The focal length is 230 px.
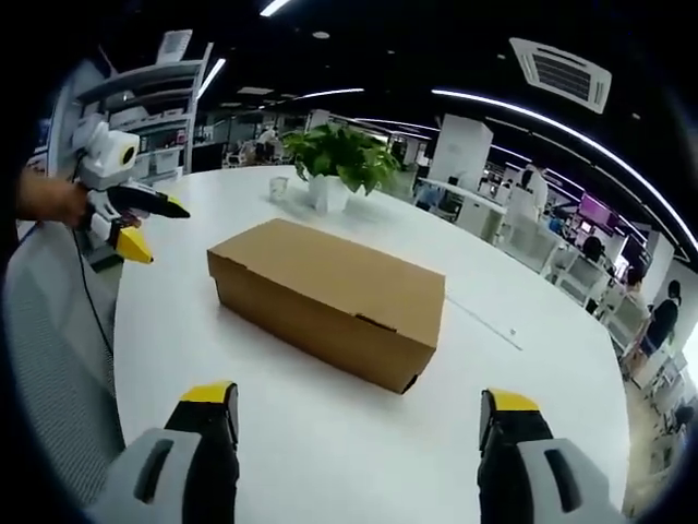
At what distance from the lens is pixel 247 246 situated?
0.277 m

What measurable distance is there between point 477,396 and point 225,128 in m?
7.275

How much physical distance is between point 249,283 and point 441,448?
28.7 cm

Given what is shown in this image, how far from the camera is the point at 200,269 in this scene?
1.171ft

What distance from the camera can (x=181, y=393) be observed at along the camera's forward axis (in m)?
0.174

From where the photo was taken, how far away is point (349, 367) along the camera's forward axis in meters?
0.252

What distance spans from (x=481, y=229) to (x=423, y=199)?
175.2cm

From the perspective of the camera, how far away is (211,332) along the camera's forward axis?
0.256 metres

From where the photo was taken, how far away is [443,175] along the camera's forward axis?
15.816ft

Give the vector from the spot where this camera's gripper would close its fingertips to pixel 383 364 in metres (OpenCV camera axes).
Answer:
(0.014, 0.030, 0.100)

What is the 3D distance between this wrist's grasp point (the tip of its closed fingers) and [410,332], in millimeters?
84

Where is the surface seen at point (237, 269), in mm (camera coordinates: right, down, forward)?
(-144, -15, 247)

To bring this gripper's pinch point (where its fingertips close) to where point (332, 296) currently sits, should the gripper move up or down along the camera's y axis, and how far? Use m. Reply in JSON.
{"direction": "up", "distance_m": 0.041}

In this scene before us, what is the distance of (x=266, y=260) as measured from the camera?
0.849 ft

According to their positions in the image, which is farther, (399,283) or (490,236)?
(490,236)

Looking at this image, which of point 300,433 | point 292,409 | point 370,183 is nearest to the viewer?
point 300,433

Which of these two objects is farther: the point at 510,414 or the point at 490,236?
the point at 490,236

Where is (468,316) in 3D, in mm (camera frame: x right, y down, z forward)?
(212, 66, 406)

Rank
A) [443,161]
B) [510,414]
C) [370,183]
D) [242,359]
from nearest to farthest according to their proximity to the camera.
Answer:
[510,414] < [242,359] < [370,183] < [443,161]

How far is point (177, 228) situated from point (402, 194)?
16.553 feet

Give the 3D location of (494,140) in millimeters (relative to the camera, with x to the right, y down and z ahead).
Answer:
(3611, -3757, 4473)

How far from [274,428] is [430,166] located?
5.858 meters

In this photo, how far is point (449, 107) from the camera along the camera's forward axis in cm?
387.8

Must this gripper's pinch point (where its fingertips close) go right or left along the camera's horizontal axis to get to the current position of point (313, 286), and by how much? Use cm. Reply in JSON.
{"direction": "left", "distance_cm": 5.7}

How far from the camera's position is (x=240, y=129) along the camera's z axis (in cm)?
480.3

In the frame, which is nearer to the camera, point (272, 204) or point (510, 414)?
point (510, 414)

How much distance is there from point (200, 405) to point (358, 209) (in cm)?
84.2
